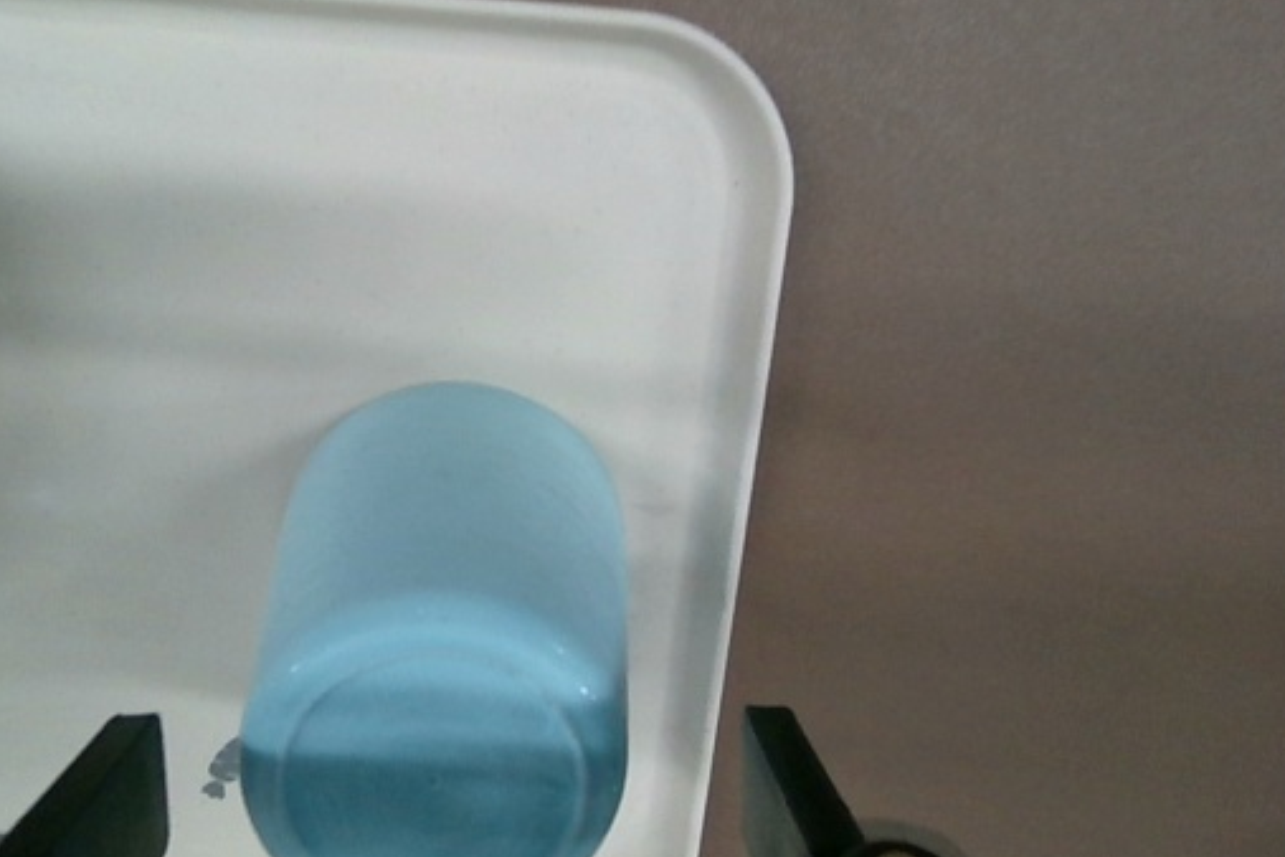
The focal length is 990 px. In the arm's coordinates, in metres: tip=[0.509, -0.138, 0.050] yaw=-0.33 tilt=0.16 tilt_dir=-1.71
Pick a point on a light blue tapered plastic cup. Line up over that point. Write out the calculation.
Light blue tapered plastic cup: pixel (442, 690)
Spot straight below the gripper: (458, 729)
Gap right in the image ≈ 0.000 m
Gap up in the image ≈ 0.027 m
Image right, in the arm's axes = (cos(yaw), sin(yaw)) = (cos(-0.33), sin(-0.33)) = (0.946, -0.324)
Image up, in the arm's axes = (-sin(yaw), cos(yaw)) = (0.324, 0.946)
Move = gap right × image right + gap up × image up = 0.000 × (0.946, -0.324) + 0.027 × (0.324, 0.946) = (0.009, 0.026) m
Target = tip + move = (0.509, -0.138) + (0.009, 0.026) = (0.518, -0.112) m
Length of the move = √(0.009² + 0.026²) = 0.028 m
Lined up to begin with (within 0.02 m)? 0.028 ≥ 0.02, so no
